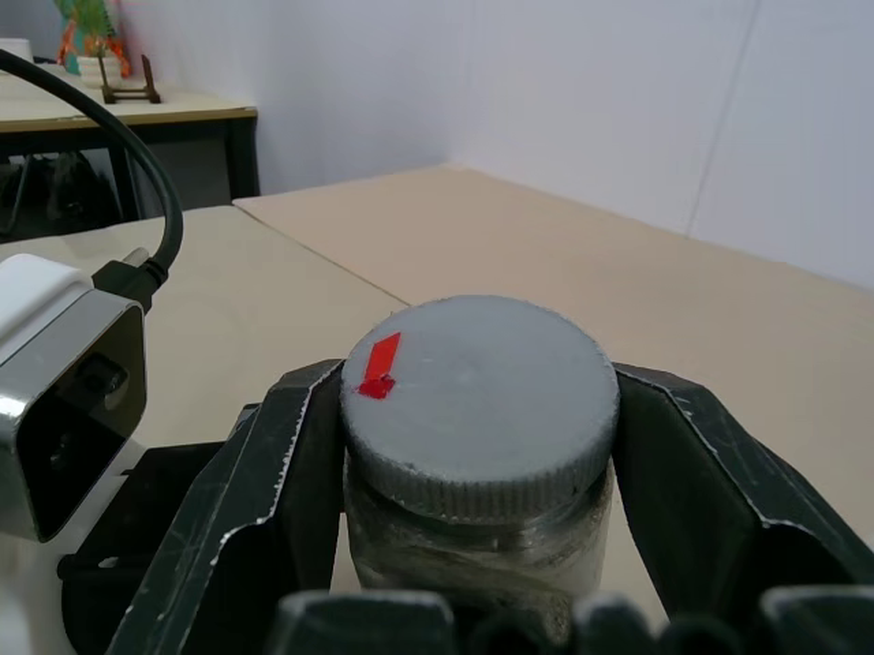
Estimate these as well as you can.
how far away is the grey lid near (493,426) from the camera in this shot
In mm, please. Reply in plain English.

From the lens, the grey lid near (493,426) is about 81 mm away.

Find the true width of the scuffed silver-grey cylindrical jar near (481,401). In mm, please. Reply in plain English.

A gripper closing on the scuffed silver-grey cylindrical jar near (481,401) needs an opening of about 42 mm.

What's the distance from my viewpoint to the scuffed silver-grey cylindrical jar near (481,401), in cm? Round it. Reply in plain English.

The range from the camera to the scuffed silver-grey cylindrical jar near (481,401) is 8 cm.

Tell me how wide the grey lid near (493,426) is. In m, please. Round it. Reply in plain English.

The true width of the grey lid near (493,426) is 0.04 m.

